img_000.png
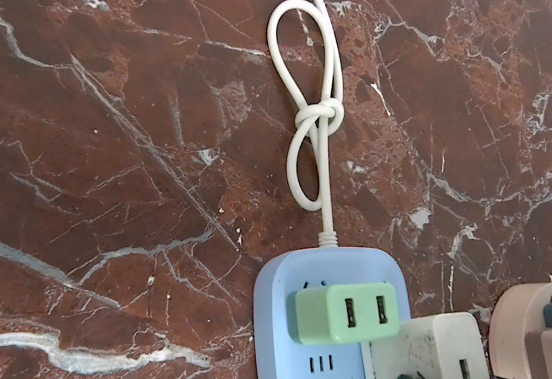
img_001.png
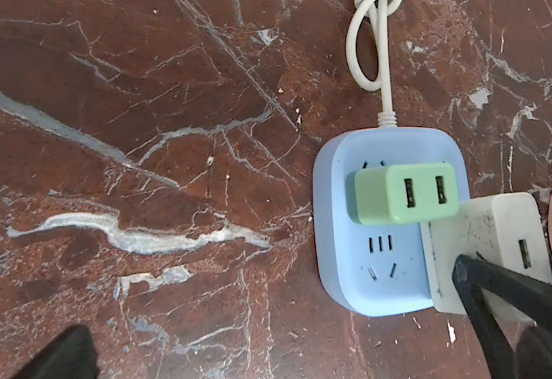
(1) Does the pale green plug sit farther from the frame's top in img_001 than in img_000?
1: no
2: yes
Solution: 1
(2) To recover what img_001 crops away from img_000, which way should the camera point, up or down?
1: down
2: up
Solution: 2
